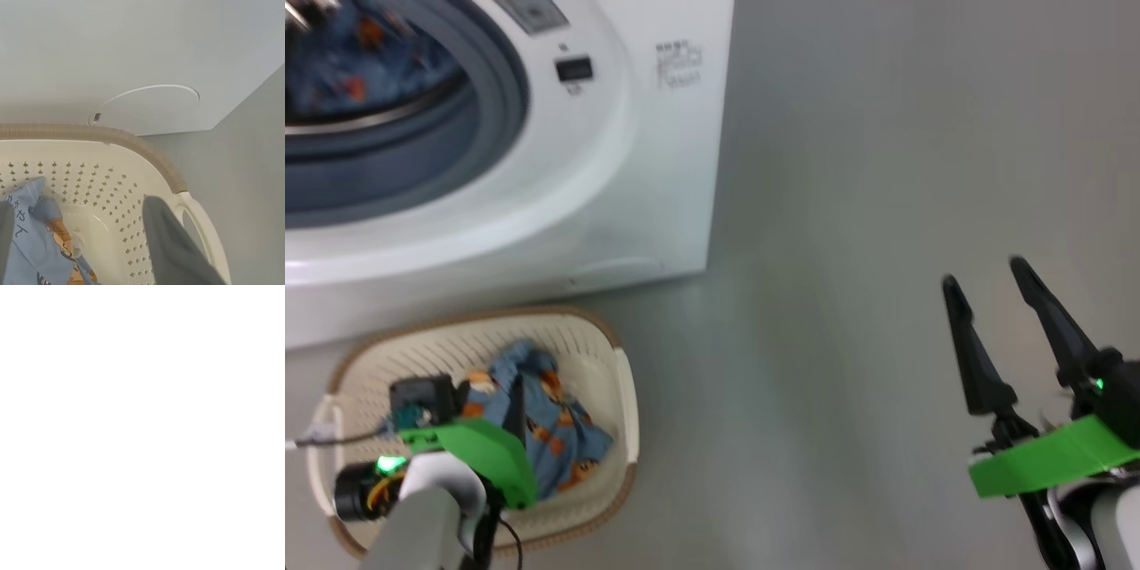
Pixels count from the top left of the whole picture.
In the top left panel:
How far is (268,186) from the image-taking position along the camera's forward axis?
1.357ft

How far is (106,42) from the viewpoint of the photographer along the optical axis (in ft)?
0.72

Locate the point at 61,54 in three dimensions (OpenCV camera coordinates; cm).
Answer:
(-5.4, -5.9, 22.0)

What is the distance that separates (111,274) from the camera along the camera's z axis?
1.097ft

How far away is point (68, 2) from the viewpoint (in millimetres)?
181

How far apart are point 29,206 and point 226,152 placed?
24.4cm

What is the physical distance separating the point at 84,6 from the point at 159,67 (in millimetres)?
93

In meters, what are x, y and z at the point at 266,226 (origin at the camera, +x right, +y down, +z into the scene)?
(0.136, 0.094, 0.392)

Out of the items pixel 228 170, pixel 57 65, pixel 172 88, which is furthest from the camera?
pixel 228 170

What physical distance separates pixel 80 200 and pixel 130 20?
194 millimetres

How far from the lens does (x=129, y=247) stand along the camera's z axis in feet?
1.05

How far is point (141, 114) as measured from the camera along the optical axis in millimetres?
339

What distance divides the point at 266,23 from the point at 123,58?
0.333 feet

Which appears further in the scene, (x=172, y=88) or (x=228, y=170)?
(x=228, y=170)

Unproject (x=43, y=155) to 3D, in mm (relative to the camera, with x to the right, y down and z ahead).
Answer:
(-82, 12, 270)

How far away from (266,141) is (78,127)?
271 millimetres

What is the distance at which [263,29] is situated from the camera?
253 mm

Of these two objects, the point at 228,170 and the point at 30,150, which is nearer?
the point at 30,150

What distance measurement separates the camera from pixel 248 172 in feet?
1.36

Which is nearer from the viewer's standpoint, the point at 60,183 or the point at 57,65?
the point at 57,65

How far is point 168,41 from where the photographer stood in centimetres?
23.6

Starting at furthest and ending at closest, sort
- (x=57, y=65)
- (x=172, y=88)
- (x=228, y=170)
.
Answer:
1. (x=228, y=170)
2. (x=172, y=88)
3. (x=57, y=65)
